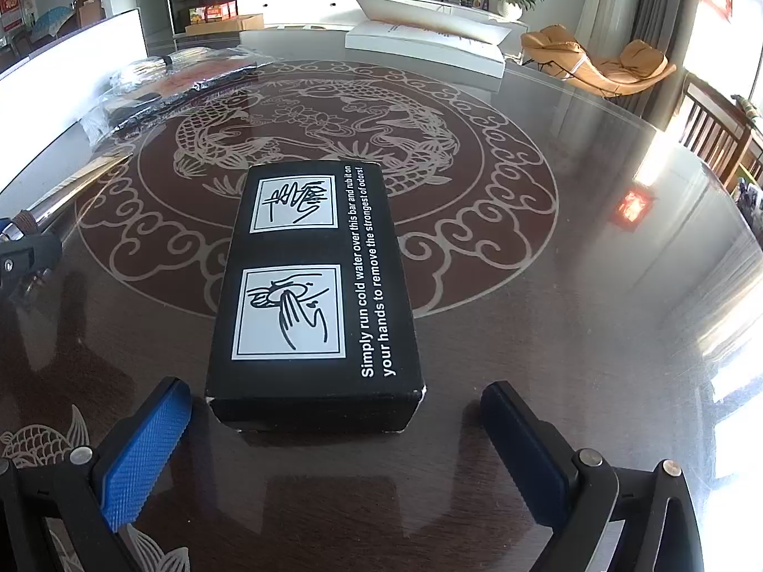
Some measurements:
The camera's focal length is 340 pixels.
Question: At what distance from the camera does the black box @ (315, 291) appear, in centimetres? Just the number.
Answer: 10.0

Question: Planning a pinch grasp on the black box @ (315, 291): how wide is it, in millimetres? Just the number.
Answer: 56

